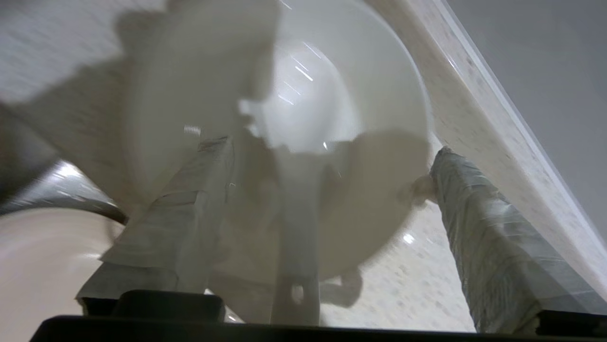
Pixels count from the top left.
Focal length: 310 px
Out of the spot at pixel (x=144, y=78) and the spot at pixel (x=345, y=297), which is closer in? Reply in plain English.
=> The spot at pixel (x=144, y=78) is the nearer one.
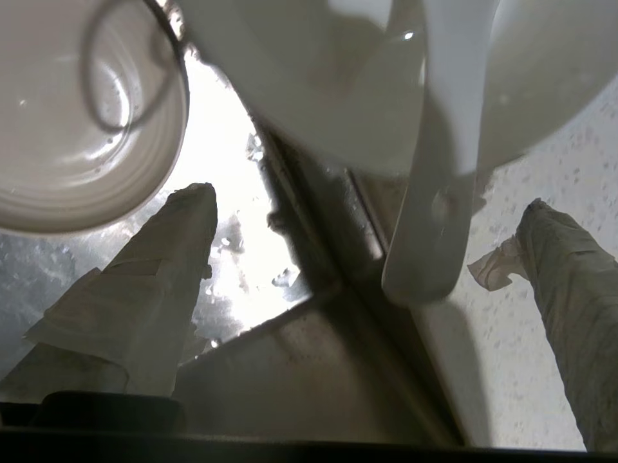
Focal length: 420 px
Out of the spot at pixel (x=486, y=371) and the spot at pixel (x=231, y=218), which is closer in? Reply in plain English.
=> The spot at pixel (x=486, y=371) is the nearer one.
